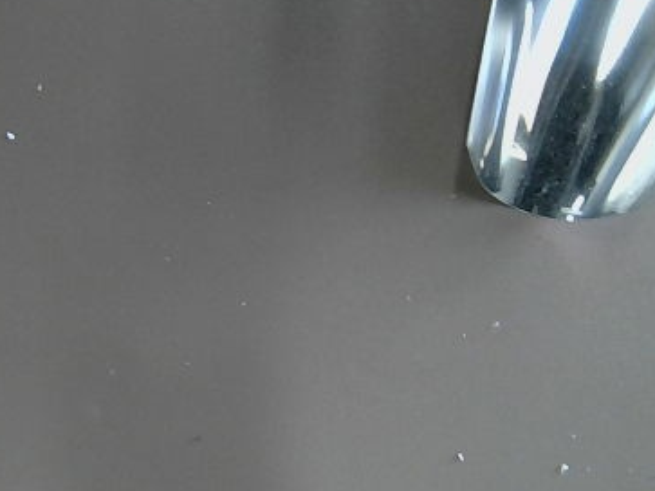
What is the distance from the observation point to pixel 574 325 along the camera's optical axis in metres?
0.336

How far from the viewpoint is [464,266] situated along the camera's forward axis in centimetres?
33.6

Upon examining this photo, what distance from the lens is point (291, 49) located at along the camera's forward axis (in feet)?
1.106

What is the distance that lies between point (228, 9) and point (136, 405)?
6.51 inches

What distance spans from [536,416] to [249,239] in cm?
13.4

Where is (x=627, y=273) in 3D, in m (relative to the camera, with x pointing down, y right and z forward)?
(0.011, 0.117, 0.336)

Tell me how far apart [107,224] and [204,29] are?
0.089 m

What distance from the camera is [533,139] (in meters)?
0.321

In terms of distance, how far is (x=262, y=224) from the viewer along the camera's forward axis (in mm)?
337

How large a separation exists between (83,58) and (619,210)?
0.721 ft

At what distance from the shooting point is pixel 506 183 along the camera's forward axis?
326 mm

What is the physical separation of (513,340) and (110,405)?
0.165 m

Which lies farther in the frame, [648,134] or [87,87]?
[87,87]

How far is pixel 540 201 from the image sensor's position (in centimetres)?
32.6

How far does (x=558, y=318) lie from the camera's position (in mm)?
336

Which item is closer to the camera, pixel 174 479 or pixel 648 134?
pixel 648 134

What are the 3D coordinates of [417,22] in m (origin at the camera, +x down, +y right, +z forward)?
(-0.089, 0.036, 0.337)

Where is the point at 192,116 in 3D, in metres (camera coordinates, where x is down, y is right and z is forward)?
(-0.053, -0.055, 0.337)

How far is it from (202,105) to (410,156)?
8.6cm

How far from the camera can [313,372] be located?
33.6 centimetres
